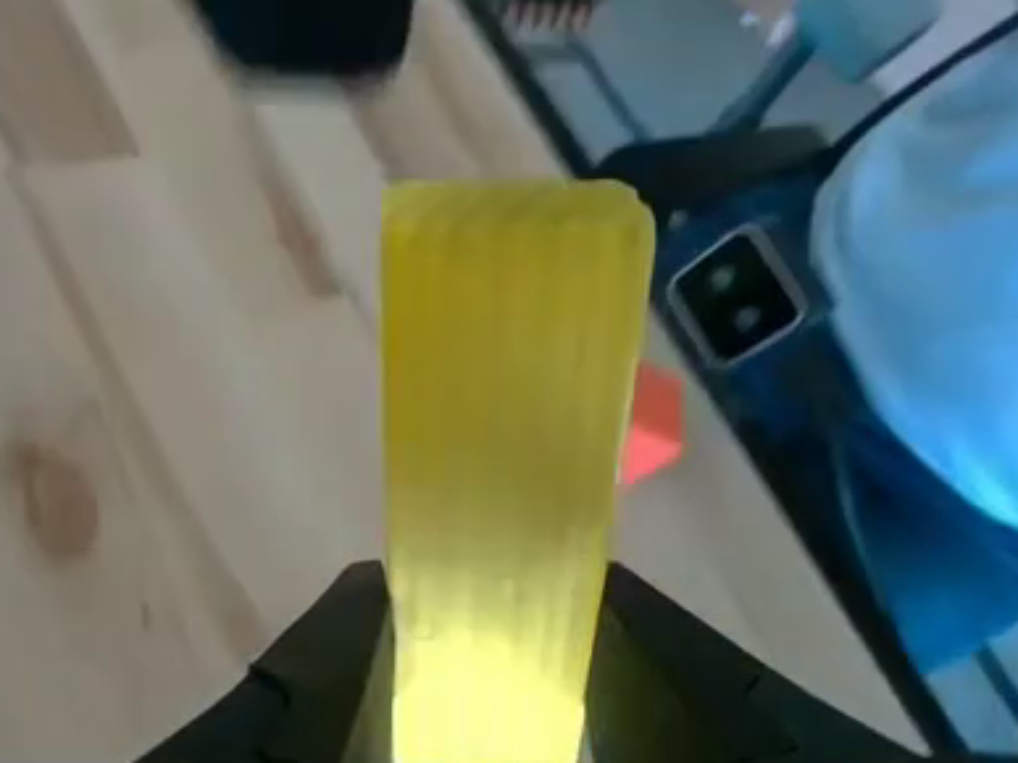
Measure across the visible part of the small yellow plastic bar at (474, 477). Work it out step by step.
Actual size ≈ 2.3 cm
Edge pixels: (387, 477), (616, 477)
Size in the image = 616 - 387 = 229 px
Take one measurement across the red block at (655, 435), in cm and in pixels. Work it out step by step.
Actual size ≈ 3.6 cm
Edge pixels: (649, 474), (667, 373)
Size in the image = sqrt((667 - 649)^2 + (474 - 373)^2) = 103 px
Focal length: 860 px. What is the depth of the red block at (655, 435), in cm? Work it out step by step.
Depth = focal length * actual size / size in the image = 860 * 3.6 / 103 = 30.1 cm
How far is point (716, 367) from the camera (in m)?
0.34
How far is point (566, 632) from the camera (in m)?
0.09
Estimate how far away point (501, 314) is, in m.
0.08
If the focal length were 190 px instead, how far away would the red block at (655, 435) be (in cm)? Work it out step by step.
Depth = focal length * actual size / size in the image = 190 * 3.6 / 103 = 6.6 cm
